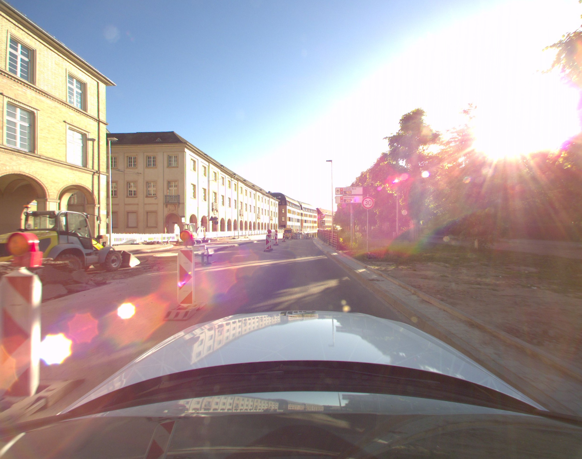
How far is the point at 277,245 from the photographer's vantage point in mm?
20975

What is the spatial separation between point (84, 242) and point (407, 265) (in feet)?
39.7

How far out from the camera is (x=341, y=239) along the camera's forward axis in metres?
17.6

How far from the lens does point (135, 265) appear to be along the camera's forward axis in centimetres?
1043

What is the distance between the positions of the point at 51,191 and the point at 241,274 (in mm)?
16160

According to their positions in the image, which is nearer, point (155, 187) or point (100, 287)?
point (100, 287)

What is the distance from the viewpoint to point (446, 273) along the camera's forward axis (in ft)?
21.5

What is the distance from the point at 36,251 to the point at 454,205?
17219mm

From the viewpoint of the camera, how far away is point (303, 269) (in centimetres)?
843

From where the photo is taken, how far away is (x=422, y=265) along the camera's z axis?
801 centimetres

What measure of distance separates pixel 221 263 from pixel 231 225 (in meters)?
39.1

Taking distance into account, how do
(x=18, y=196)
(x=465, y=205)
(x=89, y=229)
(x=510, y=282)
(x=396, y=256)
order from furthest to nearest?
(x=18, y=196) → (x=465, y=205) → (x=396, y=256) → (x=89, y=229) → (x=510, y=282)

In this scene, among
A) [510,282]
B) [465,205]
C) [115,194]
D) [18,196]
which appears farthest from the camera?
[115,194]

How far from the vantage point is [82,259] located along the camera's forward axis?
25.9 feet

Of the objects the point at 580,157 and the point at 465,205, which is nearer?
the point at 580,157

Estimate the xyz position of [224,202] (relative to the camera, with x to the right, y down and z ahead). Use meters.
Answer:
(-14.14, -4.98, 43.61)

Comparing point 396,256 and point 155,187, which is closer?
point 396,256

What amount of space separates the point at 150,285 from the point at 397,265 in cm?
814

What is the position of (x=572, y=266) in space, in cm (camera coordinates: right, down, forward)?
(869, 118, 683)

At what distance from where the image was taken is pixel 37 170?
44.3ft

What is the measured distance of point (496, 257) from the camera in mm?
9639

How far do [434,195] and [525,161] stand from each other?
689 centimetres

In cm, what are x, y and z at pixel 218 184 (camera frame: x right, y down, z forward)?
(-1429, -812, 4050)
